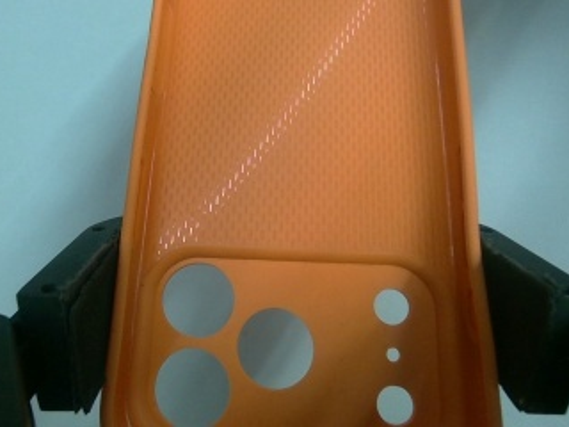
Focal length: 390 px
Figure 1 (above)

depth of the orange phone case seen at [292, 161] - 8.7 cm
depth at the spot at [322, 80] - 9.2 cm
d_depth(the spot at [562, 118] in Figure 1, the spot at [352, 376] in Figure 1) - 11.9 cm
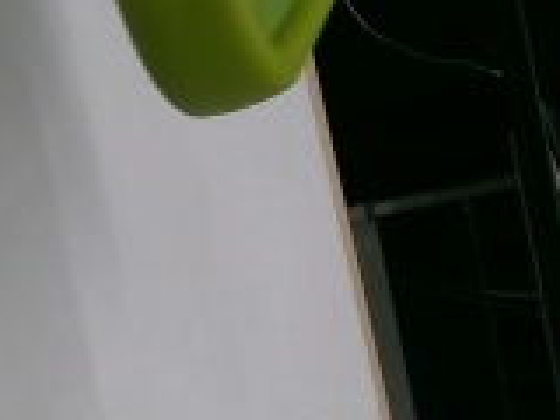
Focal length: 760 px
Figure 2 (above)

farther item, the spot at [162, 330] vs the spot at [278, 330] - the spot at [278, 330]
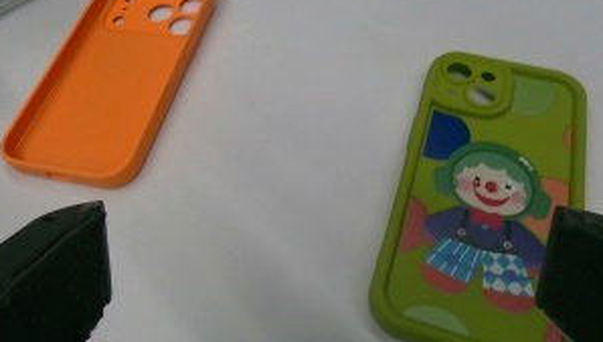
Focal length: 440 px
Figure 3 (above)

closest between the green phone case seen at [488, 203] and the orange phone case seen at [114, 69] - the green phone case
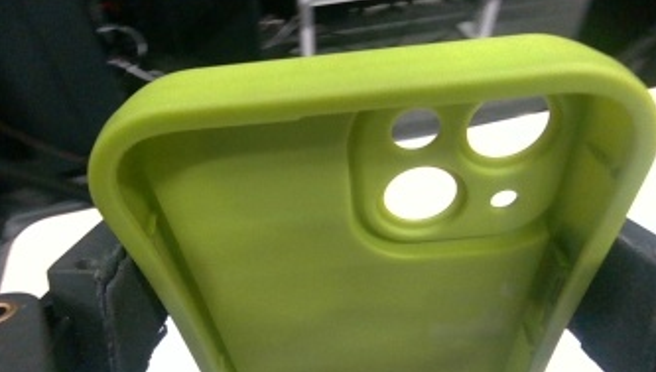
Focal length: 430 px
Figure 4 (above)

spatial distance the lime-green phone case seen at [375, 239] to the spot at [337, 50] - 179.2 cm
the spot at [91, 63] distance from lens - 104.4 cm
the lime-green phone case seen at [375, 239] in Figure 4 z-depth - 8.1 cm
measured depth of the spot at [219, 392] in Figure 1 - 15.3 cm
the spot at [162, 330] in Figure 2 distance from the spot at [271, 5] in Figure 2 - 14.6 cm
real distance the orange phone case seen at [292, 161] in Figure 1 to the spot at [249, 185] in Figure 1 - 1.1 cm
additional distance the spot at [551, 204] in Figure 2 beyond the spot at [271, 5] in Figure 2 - 99.9 cm
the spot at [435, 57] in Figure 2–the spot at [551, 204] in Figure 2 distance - 47.8 cm
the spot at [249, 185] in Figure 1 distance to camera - 8.5 cm
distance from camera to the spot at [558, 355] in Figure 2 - 115.7 cm
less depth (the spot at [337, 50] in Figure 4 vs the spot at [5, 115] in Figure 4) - the spot at [5, 115] in Figure 4
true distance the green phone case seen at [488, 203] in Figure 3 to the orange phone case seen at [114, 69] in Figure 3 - 21.1 cm
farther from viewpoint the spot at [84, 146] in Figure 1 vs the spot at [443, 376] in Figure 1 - the spot at [84, 146] in Figure 1
